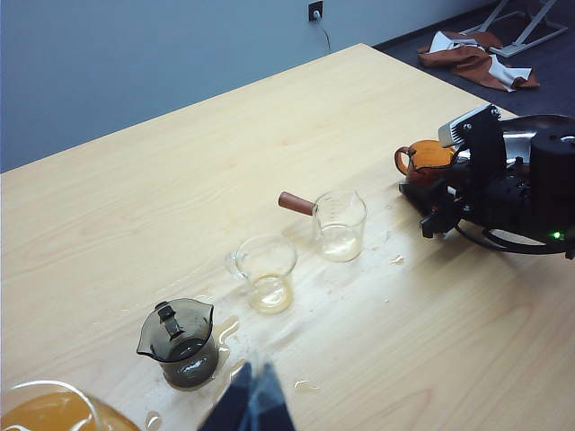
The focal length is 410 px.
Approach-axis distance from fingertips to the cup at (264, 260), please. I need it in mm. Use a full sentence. The gripper's remaining advance to be level with the cup at (264, 260) is 324 millimeters.
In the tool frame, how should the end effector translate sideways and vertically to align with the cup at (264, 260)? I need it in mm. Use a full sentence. Aligning the claw with the cup at (264, 260) in gripper coordinates takes 30 millimeters to the left and 195 millimeters down.
